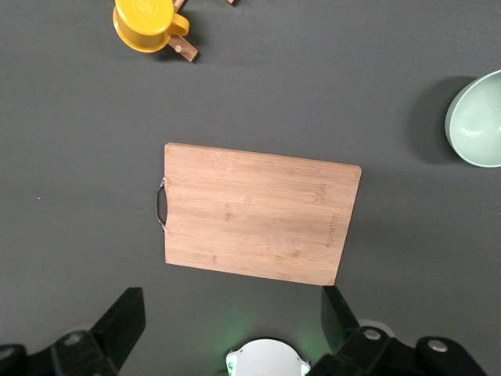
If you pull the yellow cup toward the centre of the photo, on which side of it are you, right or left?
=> Right
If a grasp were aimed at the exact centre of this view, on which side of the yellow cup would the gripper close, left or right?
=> Right
